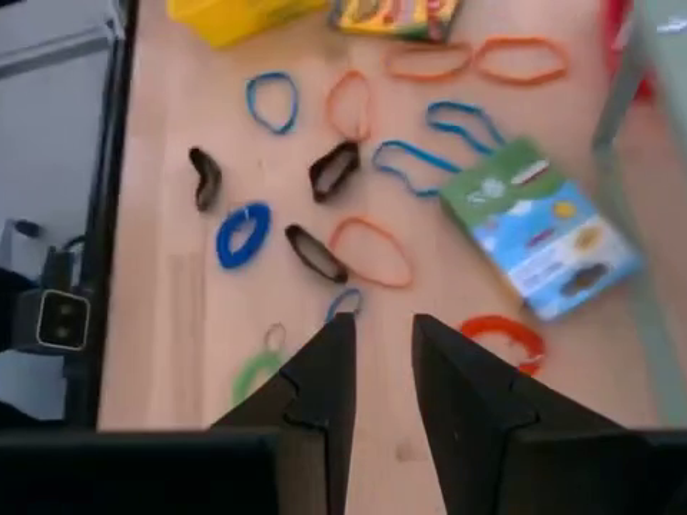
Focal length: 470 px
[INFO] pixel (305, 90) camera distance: 0.416 metres
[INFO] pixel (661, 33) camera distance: 0.207 metres
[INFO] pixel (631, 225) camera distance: 0.312 metres
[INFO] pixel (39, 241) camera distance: 1.504 metres
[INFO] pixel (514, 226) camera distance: 0.303 metres
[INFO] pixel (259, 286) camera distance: 0.367 metres
